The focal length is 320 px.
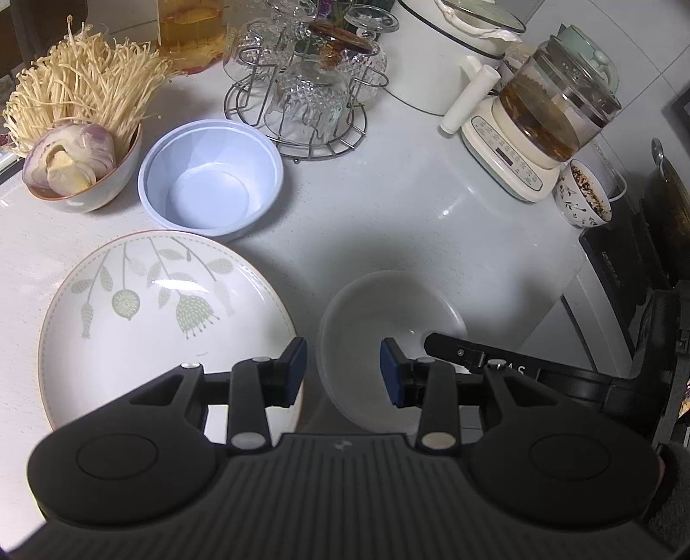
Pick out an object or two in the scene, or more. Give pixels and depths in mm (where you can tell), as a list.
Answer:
- white bowl (379, 314): 254 mm
- pale blue bowl (211, 176): 275 mm
- small patterned bowl (582, 194): 381 mm
- leaf-patterned plate (159, 318): 203 mm
- stove (638, 241)

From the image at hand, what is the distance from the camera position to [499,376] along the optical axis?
0.089 m

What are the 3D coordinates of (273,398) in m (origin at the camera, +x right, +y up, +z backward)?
(-0.024, -0.043, -0.101)

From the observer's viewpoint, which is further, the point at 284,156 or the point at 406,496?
the point at 284,156

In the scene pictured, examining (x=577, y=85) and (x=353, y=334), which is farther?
(x=577, y=85)

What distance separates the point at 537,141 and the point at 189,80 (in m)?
0.474

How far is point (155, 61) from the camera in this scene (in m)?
0.188

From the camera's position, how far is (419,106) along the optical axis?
0.407 metres

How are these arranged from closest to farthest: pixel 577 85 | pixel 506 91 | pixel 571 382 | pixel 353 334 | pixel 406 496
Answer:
pixel 406 496
pixel 571 382
pixel 353 334
pixel 577 85
pixel 506 91

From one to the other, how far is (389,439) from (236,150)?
0.276m

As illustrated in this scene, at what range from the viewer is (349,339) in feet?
0.787

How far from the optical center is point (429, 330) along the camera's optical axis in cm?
25.6

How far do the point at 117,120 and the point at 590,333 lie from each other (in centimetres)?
65.4

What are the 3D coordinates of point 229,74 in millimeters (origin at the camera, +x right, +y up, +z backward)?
(-143, 245, -331)

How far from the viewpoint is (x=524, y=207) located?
0.412 meters

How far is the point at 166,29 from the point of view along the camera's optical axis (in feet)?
0.842

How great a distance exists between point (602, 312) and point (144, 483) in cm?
58.2

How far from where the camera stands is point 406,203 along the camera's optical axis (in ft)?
1.101
